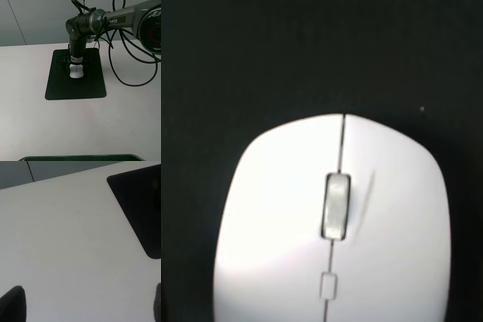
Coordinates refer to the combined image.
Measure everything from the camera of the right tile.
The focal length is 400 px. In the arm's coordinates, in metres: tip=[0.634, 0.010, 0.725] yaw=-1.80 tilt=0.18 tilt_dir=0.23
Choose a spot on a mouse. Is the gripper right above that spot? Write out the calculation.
Mouse: pixel (355, 221)
Spot straight below the gripper: (315, 267)
Error right in the image ≈ 0.012 m
Error up in the image ≈ 0.016 m
Image right, in the arm's axes = (cos(yaw), sin(yaw)) = (cos(-1.80), sin(-1.80)) = (-0.227, -0.974)
Image up, in the arm's axes = (-sin(yaw), cos(yaw)) = (0.974, -0.227)
Move = error right * image right + error up * image up = 0.012 * (-0.227, -0.974) + 0.016 * (0.974, -0.227) = (0.013, -0.015) m
Target = tip + move = (0.634, 0.010) + (0.013, -0.015) = (0.647, -0.005) m
Length of the move = sqrt(0.013^2 + (-0.015)^2) = 0.01985 m
Lined up (within 0.02 m)? 0.01985 < 0.02, so yes
